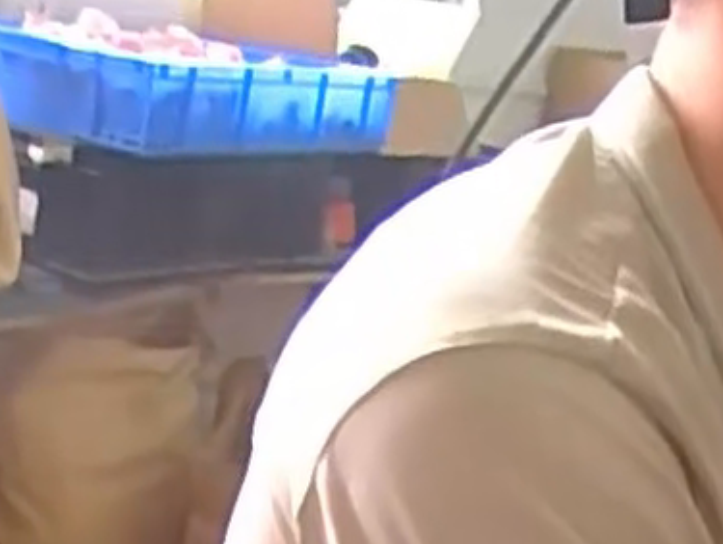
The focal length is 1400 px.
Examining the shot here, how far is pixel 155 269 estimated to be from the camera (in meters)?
1.834

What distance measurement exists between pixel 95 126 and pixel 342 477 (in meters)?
1.227

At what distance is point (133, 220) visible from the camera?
185.2cm

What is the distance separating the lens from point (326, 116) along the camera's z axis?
194.8 centimetres

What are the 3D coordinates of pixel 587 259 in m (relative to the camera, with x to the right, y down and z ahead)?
(0.078, -0.004, 0.498)

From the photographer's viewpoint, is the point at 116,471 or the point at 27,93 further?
the point at 116,471

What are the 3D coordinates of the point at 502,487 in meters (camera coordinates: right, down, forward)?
(0.043, 0.066, 0.436)

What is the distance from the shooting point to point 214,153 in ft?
5.990

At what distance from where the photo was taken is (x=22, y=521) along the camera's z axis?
201.0 centimetres

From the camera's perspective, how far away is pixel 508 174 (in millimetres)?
575

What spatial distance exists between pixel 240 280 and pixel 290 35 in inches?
17.12

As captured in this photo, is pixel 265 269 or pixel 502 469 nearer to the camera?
pixel 502 469

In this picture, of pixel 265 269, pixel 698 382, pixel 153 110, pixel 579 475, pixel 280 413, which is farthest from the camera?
pixel 265 269

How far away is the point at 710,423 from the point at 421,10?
86.24 inches

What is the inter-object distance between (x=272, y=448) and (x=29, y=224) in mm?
1229

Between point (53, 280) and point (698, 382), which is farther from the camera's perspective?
point (53, 280)

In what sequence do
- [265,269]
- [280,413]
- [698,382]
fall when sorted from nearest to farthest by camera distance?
[698,382] → [280,413] → [265,269]

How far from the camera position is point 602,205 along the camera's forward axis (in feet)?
1.747

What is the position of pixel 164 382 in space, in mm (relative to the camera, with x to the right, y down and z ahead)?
(-299, 169, 2121)

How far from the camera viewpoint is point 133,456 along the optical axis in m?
2.080

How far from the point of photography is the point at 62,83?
1627mm

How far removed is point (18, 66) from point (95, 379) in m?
0.618

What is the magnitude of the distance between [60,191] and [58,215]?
33 millimetres
